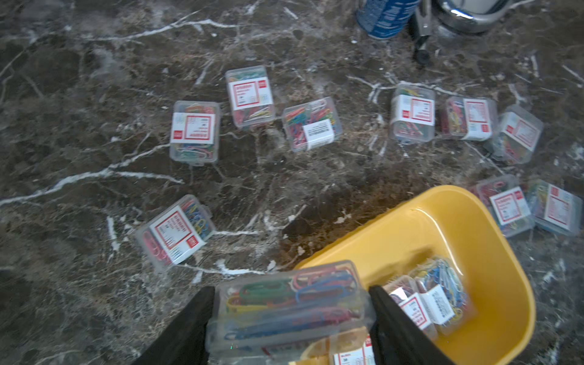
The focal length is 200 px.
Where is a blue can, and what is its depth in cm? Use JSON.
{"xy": [384, 15], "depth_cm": 28.2}
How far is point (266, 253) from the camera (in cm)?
25.0
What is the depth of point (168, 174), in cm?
25.5
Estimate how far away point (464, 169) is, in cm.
29.6
